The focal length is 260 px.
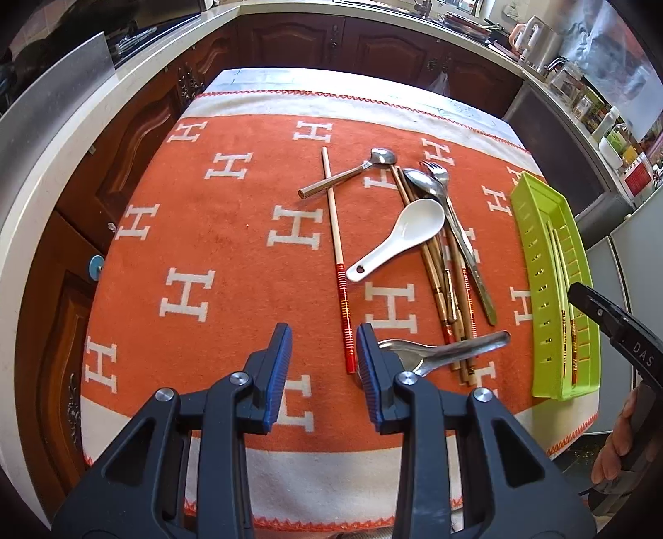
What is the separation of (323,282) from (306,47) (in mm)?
865

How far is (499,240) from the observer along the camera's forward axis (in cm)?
25.8

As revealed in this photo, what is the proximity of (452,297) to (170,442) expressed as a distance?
0.742ft

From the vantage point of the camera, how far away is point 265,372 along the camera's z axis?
82 mm

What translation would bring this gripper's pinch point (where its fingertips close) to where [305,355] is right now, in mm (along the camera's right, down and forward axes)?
(-14, 38, 55)

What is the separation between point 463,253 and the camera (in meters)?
0.234

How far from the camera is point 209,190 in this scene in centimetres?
24.2

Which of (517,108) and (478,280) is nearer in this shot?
(478,280)

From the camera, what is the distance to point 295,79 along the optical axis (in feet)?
1.223

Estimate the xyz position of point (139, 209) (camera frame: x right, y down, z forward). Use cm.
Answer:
(-20.5, -5.7, 22.3)

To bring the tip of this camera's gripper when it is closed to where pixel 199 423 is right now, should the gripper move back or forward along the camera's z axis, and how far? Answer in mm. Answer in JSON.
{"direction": "back", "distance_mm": 68}

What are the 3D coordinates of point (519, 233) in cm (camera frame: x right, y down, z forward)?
(26.3, -3.7, 26.9)

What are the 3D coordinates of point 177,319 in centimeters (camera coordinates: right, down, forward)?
(-12.3, 4.9, 18.4)

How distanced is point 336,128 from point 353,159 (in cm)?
6.5

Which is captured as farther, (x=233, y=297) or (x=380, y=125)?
(x=380, y=125)

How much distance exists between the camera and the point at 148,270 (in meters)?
0.198

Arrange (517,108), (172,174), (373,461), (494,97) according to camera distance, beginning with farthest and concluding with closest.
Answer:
1. (494,97)
2. (517,108)
3. (172,174)
4. (373,461)

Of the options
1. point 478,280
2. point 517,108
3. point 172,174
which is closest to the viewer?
point 478,280

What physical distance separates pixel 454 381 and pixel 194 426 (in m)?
0.205

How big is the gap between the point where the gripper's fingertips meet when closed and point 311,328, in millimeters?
68

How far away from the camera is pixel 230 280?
20.4 centimetres

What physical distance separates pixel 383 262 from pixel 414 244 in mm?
39

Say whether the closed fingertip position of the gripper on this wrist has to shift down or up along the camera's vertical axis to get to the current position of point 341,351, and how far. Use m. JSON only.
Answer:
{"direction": "down", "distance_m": 0.036}

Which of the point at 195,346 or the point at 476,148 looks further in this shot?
the point at 476,148

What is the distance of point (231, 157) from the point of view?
0.868 ft

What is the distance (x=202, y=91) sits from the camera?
47.3 centimetres

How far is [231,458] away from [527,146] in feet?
3.665
